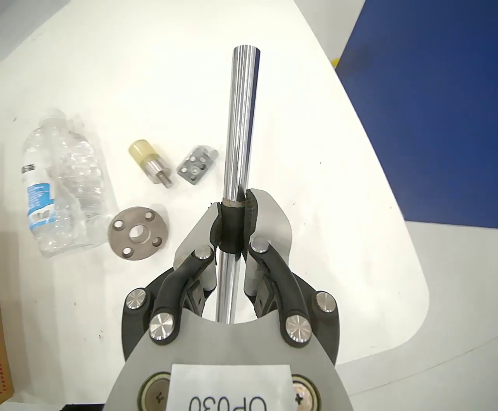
- the small perforated bracket longest visible dimension: 0.05 meters
- the yellow-capped threaded stud longest visible dimension: 0.06 meters
- the small perforated bracket physical width: 0.03 meters
- the yellow-capped threaded stud distance from lens: 0.20 meters
- closest to lens, the round steel flange or the polished steel rod: the polished steel rod
